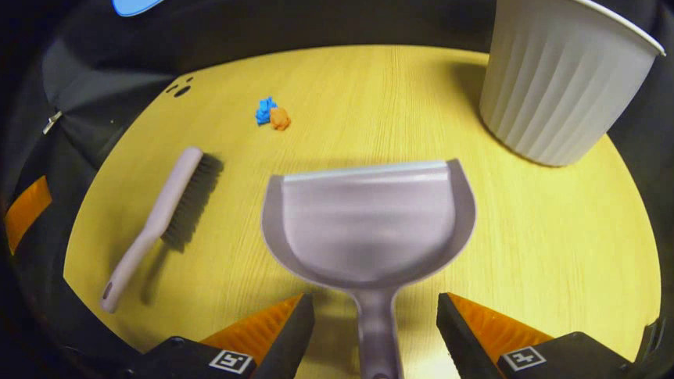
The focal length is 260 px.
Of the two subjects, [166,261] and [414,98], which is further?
[414,98]

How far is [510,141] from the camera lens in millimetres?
251

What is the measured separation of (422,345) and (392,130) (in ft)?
0.92

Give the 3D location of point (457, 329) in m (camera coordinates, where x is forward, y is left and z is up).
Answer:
(0.093, -0.055, -0.078)

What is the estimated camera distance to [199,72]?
57.2cm

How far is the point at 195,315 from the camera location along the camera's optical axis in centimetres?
20.5

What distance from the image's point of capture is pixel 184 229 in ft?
0.88

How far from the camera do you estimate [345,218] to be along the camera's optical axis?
0.24 metres

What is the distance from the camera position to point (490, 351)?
0.214 feet

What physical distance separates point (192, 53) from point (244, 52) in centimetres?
16.1

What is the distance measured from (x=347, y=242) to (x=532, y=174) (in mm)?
243

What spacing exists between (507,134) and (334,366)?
344 millimetres

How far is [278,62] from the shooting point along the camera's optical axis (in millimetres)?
498

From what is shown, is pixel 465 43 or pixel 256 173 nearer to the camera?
pixel 256 173

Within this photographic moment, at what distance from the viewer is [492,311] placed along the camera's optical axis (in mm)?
99

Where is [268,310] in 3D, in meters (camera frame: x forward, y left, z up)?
(0.123, 0.041, -0.077)
